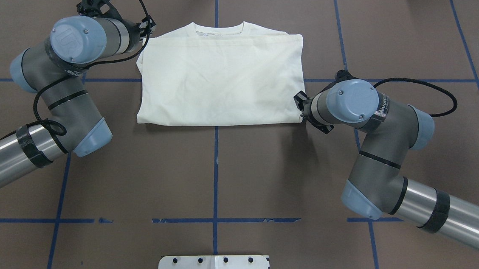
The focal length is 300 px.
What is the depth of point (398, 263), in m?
0.731
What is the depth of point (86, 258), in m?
0.724
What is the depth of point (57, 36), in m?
0.482
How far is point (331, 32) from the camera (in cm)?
97.4
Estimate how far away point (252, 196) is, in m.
0.783
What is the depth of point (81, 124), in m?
0.546
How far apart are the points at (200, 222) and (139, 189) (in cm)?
18.5
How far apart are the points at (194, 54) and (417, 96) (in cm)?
68.9
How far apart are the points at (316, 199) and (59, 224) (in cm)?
66.3
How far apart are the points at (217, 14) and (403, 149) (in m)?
0.694
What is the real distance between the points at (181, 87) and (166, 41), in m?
0.177
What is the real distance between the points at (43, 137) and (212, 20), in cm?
64.2
